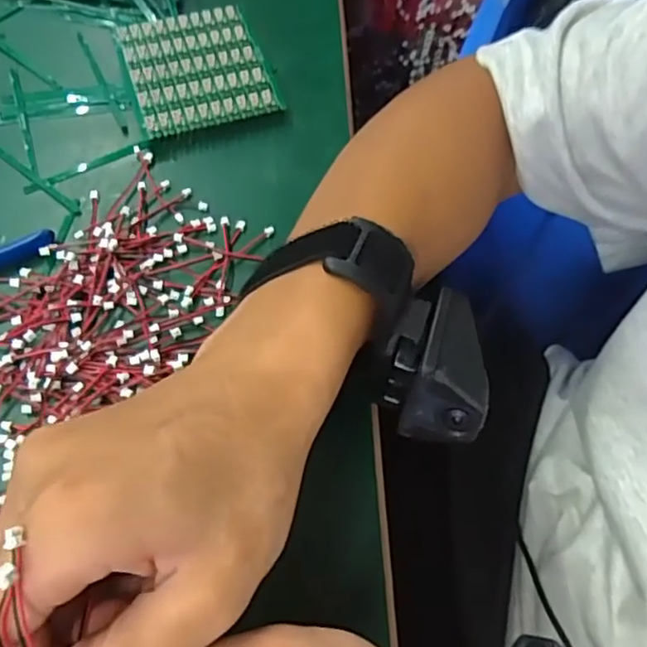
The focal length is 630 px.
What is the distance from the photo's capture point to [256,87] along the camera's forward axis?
355mm

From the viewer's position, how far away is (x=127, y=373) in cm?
27.7

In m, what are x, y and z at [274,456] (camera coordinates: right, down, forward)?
(-0.015, 0.039, 0.186)

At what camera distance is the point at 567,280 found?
23.67 inches

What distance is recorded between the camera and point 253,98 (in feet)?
1.150

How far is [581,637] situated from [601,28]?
301mm

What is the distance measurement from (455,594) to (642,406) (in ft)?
0.738

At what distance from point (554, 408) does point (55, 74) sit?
1.275 ft

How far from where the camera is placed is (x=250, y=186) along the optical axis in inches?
13.21

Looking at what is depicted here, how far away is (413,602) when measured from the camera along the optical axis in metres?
0.469

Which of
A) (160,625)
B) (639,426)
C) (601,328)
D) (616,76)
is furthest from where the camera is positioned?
(601,328)

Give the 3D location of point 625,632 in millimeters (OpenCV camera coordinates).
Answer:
(154, 158, 338)

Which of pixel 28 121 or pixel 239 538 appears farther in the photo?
pixel 28 121

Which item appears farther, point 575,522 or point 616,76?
point 575,522

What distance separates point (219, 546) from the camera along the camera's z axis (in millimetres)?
171

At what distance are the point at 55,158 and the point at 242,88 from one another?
0.112 meters

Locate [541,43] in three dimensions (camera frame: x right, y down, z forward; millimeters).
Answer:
(100, -131, 293)

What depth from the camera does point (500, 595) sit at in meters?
0.466

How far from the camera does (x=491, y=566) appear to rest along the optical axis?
47.8 cm

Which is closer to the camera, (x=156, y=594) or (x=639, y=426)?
(x=156, y=594)

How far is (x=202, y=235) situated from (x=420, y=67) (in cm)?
45.3

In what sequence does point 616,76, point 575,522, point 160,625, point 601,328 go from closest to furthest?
point 160,625 < point 616,76 < point 575,522 < point 601,328
